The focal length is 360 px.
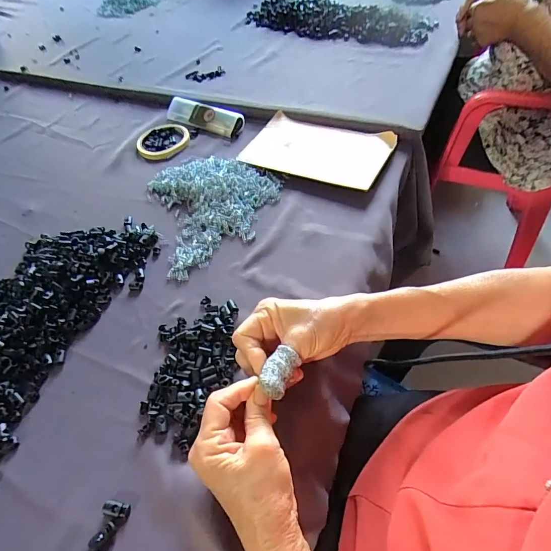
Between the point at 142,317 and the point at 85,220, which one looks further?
the point at 85,220

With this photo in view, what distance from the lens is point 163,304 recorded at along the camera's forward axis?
41.1 cm

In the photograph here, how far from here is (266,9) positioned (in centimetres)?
105.8

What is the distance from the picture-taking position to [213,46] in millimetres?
926

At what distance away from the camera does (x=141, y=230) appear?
0.481 metres

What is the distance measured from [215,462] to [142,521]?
3.86 inches

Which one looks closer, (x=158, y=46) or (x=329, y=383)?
(x=329, y=383)

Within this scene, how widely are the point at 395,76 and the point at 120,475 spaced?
813mm

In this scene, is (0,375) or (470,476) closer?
(470,476)

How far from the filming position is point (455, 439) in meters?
0.291

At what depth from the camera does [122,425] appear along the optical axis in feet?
1.042

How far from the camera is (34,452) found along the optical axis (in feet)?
1.006

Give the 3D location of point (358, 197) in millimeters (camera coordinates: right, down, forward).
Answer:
(114, -107, 518)

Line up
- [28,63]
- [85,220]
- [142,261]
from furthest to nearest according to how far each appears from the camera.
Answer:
[28,63]
[85,220]
[142,261]

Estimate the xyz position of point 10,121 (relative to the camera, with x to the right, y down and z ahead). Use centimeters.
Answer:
(-55.8, -32.1, 75.7)

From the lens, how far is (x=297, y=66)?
764mm

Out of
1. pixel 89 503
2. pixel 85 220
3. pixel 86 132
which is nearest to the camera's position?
pixel 89 503

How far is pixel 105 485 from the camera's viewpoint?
11.27 inches

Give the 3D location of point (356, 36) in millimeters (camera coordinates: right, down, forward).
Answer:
(186, -552, 886)

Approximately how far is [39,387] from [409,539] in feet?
1.137

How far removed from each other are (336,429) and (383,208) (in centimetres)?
30.1

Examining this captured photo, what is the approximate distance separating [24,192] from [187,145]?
0.275 meters

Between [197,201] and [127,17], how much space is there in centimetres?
94.2
